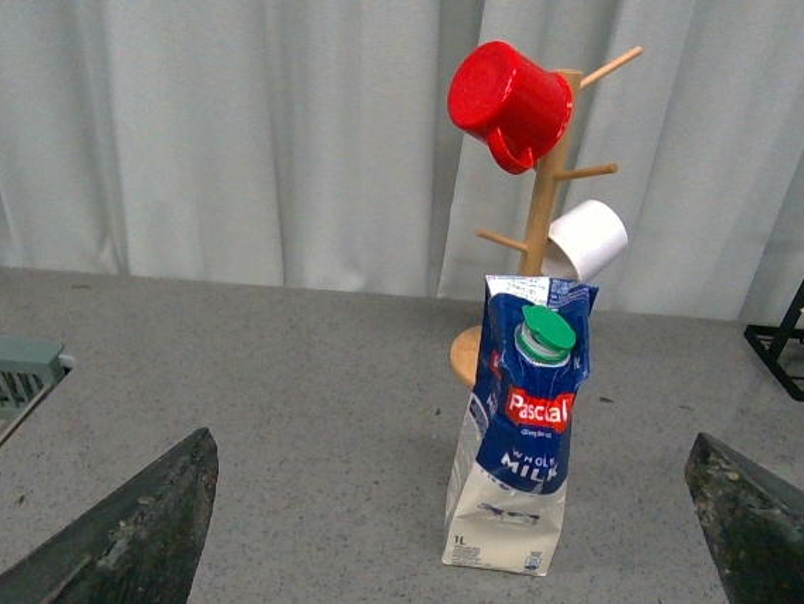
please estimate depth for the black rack Maybe 67.1 centimetres.
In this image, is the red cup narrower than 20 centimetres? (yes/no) yes
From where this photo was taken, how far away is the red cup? Somewhere near 40.0 centimetres.
